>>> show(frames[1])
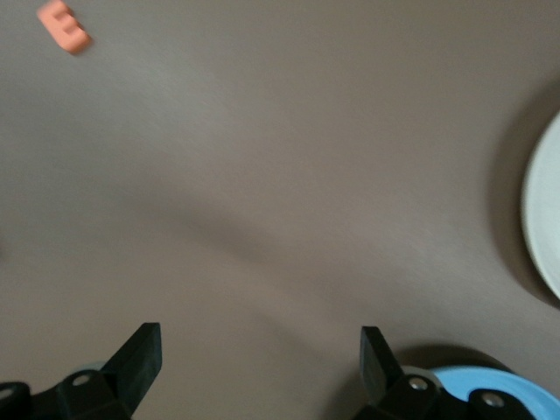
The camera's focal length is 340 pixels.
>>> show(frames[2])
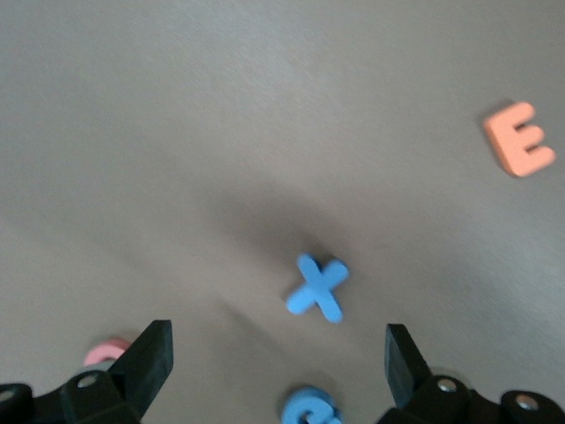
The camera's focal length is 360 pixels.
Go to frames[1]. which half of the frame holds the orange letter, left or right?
Left.
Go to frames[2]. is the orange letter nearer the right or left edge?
Right.
